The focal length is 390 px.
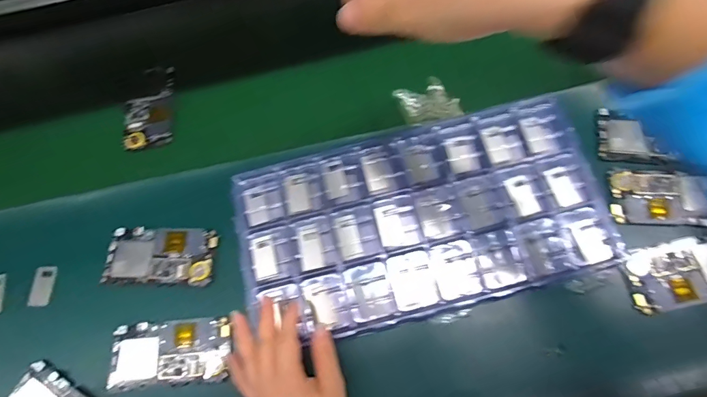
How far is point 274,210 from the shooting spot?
17.40 inches

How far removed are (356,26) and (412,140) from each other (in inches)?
9.16

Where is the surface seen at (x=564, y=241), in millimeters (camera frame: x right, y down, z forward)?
(223, 45, 390)

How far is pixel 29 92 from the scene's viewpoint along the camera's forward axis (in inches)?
29.06

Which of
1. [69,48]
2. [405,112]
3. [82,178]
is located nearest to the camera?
[405,112]

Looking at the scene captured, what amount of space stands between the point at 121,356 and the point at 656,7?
52.1 cm

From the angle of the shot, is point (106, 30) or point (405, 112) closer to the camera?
point (405, 112)

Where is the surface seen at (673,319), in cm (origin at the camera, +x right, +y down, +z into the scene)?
(43.4, 16.4, 48.7)

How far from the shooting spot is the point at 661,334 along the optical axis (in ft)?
1.637

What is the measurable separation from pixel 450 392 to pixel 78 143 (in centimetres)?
83.1

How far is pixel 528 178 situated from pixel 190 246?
0.391 metres

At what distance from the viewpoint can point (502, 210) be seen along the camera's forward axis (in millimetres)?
407

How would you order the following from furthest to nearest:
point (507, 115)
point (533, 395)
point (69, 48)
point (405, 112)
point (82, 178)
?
point (82, 178)
point (69, 48)
point (405, 112)
point (507, 115)
point (533, 395)

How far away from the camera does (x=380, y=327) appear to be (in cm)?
38.8

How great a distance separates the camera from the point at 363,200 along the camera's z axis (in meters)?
0.428

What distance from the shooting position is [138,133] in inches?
20.78

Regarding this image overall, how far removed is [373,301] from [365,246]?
0.059 m

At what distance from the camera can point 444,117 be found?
0.458 metres

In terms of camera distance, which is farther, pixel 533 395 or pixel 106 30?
pixel 106 30

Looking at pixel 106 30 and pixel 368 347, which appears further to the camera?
pixel 106 30

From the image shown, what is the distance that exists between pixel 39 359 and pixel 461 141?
0.525m

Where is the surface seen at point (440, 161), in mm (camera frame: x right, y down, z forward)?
(101, -43, 438)

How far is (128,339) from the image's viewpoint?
1.415ft
